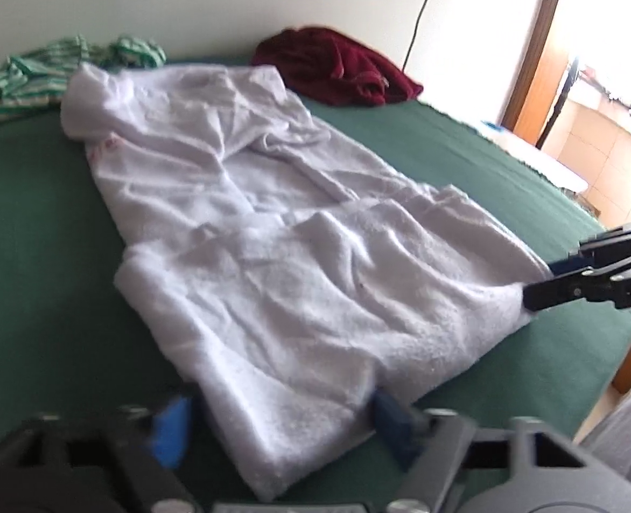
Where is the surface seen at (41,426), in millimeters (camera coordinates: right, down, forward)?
(-68, 41, 78)

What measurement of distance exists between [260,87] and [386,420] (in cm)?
39.5

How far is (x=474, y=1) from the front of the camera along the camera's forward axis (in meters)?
1.004

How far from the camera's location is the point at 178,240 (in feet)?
0.643

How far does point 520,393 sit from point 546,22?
5.381 ft

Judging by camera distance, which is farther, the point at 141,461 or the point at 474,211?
the point at 474,211

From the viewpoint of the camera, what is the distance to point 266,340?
0.159 m

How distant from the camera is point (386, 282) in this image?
0.642 ft

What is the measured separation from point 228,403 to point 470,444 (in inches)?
3.20

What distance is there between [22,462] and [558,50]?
1.890m

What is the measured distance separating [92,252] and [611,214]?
2.876 meters

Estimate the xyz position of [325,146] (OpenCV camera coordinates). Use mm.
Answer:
(10, -102, 367)

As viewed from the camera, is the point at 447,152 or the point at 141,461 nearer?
the point at 141,461

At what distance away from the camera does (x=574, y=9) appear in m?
1.202

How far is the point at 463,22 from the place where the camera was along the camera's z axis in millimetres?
1039

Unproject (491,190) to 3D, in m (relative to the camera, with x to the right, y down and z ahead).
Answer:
(0.197, -0.077, 0.421)

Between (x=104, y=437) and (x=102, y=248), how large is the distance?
6.92 inches

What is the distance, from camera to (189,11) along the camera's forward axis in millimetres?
642

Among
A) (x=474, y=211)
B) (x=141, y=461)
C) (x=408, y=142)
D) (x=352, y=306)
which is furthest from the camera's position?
(x=408, y=142)

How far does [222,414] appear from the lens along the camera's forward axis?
128 millimetres

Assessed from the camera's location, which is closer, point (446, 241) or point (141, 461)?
point (141, 461)

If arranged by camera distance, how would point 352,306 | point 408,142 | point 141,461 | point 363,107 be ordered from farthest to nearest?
point 363,107 → point 408,142 → point 352,306 → point 141,461

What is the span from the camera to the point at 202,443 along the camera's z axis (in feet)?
0.477
